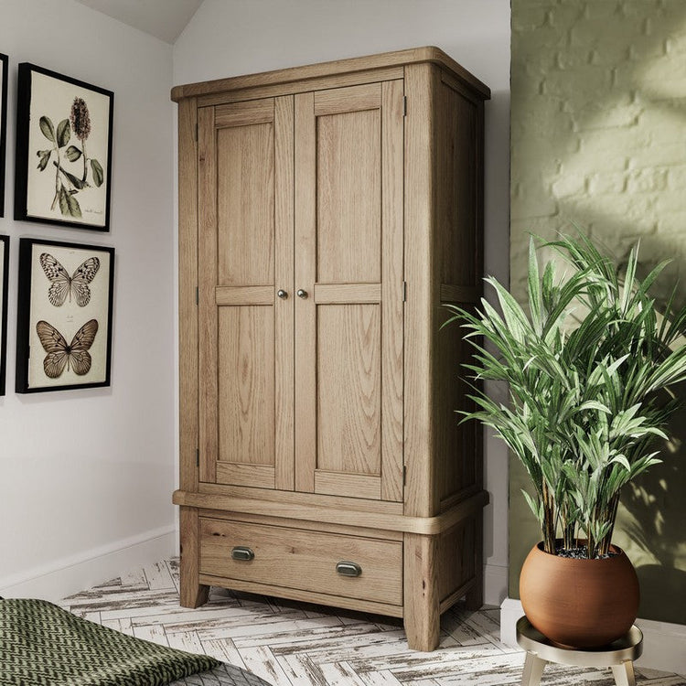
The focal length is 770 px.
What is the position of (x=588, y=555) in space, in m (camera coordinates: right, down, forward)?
(0.69, 0.60, 2.15)

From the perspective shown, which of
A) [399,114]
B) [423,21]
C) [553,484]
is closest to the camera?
[553,484]

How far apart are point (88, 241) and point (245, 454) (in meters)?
1.16

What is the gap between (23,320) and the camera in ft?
9.61

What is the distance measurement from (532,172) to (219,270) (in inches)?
47.6

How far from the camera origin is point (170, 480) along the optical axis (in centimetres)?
375

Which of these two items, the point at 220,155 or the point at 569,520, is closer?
the point at 569,520

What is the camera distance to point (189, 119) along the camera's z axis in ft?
9.82

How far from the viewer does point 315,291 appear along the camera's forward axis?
276cm

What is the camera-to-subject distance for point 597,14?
249cm

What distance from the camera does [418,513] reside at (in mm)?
2578

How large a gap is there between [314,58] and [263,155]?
2.69 ft

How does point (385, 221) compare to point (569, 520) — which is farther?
point (385, 221)

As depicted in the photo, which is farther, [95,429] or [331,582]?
[95,429]

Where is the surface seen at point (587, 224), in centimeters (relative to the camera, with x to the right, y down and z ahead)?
(80, -39, 252)

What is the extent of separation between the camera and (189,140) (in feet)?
9.82

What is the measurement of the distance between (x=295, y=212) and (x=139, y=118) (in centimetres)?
121

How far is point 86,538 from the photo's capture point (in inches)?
128

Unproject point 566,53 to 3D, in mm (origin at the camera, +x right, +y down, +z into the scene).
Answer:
(741, -959, 2541)

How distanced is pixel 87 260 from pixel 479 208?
1624mm

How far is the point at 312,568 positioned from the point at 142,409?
1.25 metres

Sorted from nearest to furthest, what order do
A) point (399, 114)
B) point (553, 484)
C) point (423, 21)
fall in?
point (553, 484) → point (399, 114) → point (423, 21)

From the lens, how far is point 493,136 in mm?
3074
